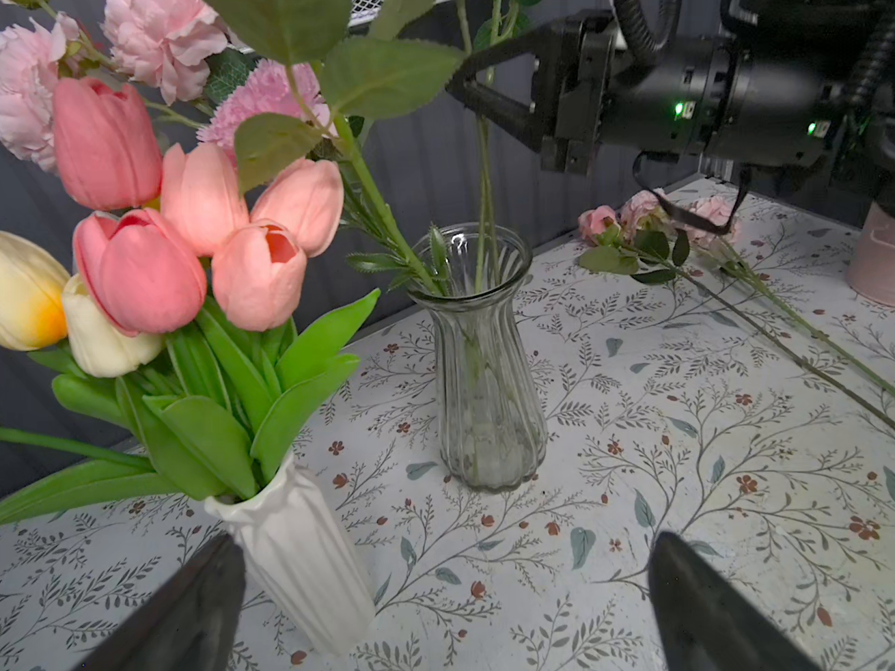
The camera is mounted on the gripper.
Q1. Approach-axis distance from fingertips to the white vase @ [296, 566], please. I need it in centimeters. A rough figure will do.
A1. 11 cm

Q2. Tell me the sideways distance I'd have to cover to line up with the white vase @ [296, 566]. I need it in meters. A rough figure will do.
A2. Left: 0.09 m

